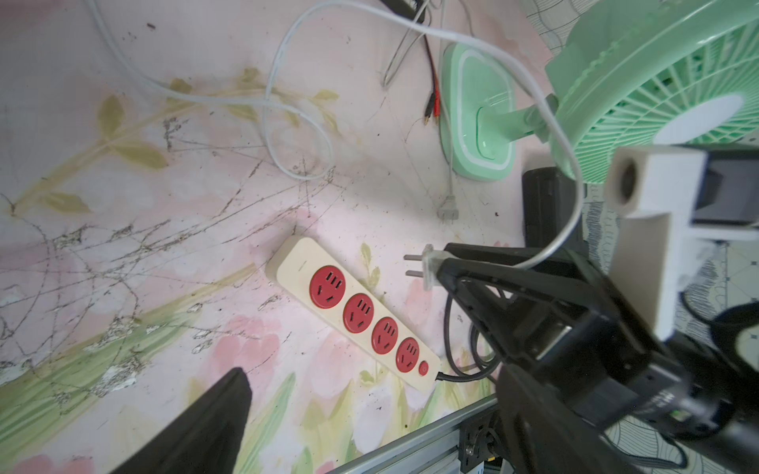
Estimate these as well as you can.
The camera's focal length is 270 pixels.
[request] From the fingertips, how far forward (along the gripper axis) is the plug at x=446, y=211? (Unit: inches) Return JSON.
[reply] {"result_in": 11}
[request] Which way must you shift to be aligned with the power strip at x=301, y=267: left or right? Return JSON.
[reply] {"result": "left"}
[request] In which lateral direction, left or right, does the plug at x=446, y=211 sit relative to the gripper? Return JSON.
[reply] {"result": "right"}
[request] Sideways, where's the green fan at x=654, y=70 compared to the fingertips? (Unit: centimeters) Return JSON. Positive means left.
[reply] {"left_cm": -22}
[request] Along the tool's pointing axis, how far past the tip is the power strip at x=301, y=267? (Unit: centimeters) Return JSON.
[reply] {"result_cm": 13}
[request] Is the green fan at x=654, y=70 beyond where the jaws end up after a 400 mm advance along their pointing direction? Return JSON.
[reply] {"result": false}
